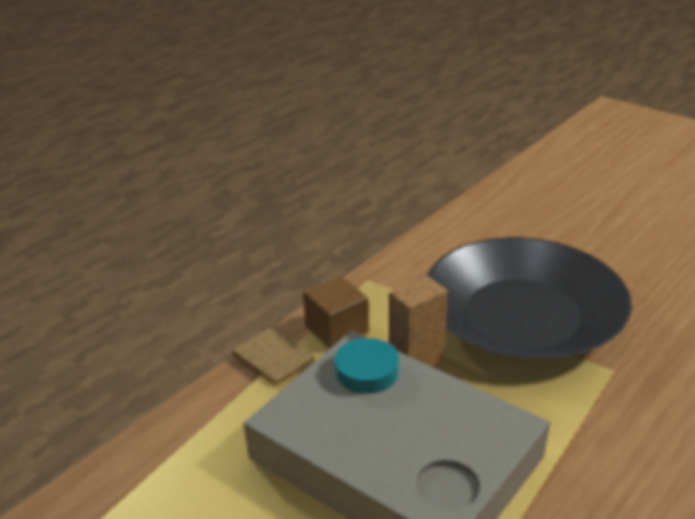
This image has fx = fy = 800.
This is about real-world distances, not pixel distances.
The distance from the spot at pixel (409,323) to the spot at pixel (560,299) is 6.3 in.
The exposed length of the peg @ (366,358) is 0.5 in.
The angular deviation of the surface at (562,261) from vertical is 56°.
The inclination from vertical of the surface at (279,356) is 90°.
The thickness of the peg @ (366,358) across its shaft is 1.7 in.
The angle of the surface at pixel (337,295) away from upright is 90°.
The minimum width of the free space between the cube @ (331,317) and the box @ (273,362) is 0.7 in.
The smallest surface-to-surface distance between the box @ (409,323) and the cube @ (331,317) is 1.4 in.
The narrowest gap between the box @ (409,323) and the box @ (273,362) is 2.1 in.
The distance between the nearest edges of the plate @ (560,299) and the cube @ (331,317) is 1.7 in.
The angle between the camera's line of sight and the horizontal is 34°.
